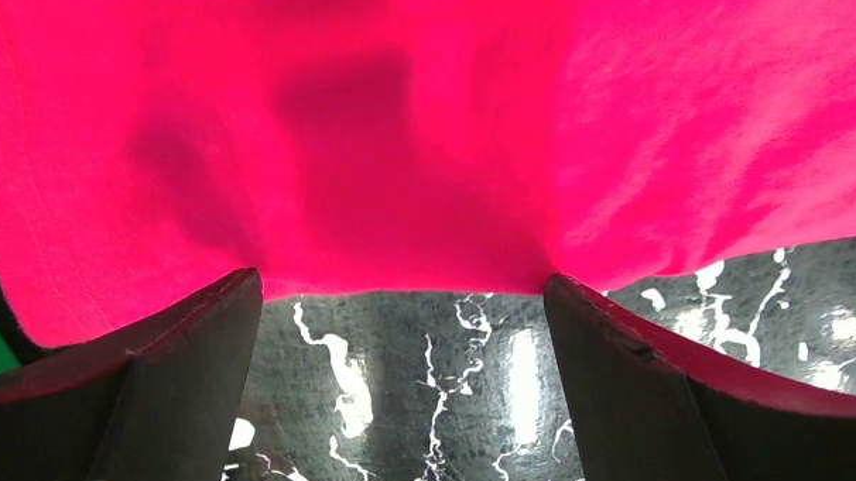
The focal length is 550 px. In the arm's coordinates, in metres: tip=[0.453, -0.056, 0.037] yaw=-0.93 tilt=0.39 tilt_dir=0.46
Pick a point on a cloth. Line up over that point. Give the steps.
Cloth: pixel (334, 81)
Spot straight below the gripper: (402, 275)
Error right in the image: about -0.015 m
Error up in the image: about 0.055 m
Image right, in the arm's axes = (cos(yaw), sin(yaw)) = (cos(-0.93), sin(-0.93)) = (0.598, -0.802)
Image up, in the arm's axes = (-sin(yaw), cos(yaw)) = (0.802, 0.598)
Move = error right * image right + error up * image up = -0.015 * (0.598, -0.802) + 0.055 * (0.802, 0.598) = (0.035, 0.045) m
New position = tip + move = (0.453, -0.056) + (0.035, 0.045) = (0.488, -0.011) m
Distance to move = sqrt(0.035^2 + 0.045^2) = 0.057 m
Lined up to begin with (within 0.02 m)? 0.057 >= 0.02, so no
